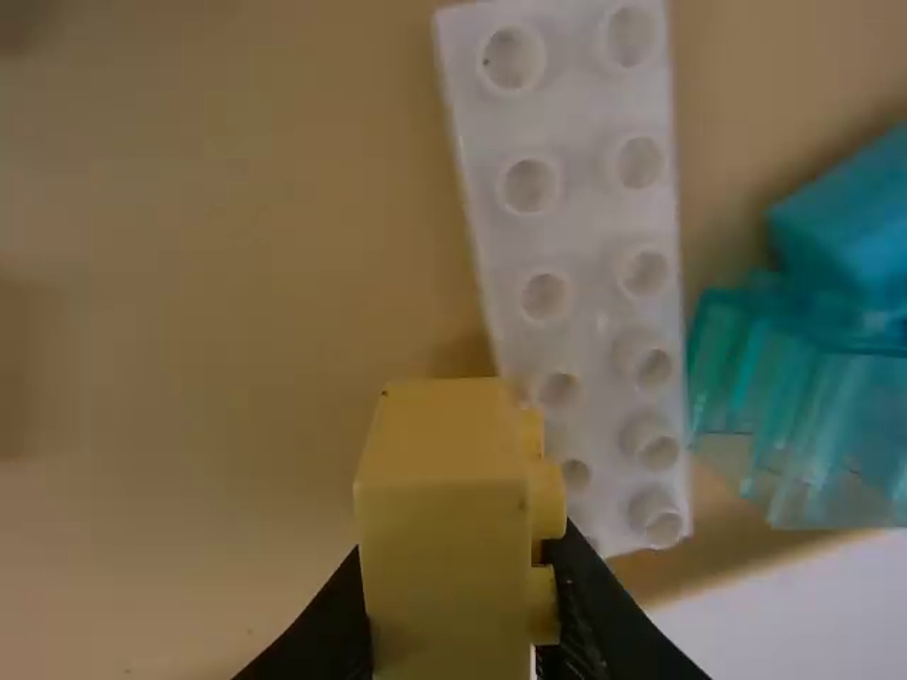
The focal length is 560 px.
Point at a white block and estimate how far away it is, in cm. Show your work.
Location: (567, 213)
Edge pixels: (481, 283), (678, 268)
Apparent size = √((678 - 481)² + (283 - 268)²) = 198 px
Physical size ≈ 3.2 cm
Distance from the camera = focal length × physical size / apparent size = 560 × 3.2 / 198 = 9.1 cm
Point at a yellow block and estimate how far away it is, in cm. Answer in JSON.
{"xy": [440, 495], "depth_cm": 6.3}
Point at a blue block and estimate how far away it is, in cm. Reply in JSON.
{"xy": [858, 221], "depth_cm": 8.4}
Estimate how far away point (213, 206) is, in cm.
8.5
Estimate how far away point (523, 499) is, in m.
0.07
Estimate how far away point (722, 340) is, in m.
0.09
